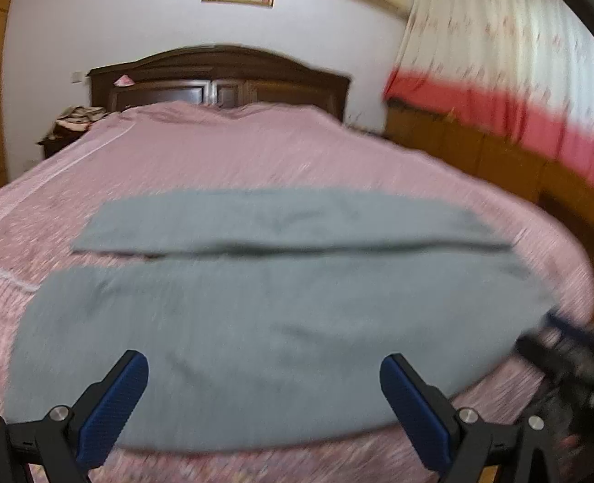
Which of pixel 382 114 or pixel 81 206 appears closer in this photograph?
pixel 81 206

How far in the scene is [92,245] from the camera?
237mm

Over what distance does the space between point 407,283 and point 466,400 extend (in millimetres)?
132

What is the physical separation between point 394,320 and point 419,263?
10.3cm

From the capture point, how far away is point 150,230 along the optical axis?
278 millimetres

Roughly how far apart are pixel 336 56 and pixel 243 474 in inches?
115.24

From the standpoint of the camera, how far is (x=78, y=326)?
6.15 inches

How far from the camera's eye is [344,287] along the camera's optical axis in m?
0.26

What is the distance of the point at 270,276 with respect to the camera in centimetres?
25.2

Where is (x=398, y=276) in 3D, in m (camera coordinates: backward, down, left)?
(-0.280, 0.034, -0.107)

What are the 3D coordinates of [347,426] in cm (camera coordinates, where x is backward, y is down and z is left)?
(-14.9, 11.5, -3.6)

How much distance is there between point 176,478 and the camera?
0.11 meters

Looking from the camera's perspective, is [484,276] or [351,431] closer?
[351,431]

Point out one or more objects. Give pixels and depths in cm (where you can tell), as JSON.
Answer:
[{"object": "dark wooden headboard", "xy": [219, 74], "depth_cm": 194.8}, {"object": "pink bed", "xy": [229, 158]}]

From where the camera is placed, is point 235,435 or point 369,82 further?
point 369,82

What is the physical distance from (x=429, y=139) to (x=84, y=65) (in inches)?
114.87

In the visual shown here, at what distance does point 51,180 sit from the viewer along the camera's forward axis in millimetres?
440

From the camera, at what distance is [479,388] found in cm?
19.3
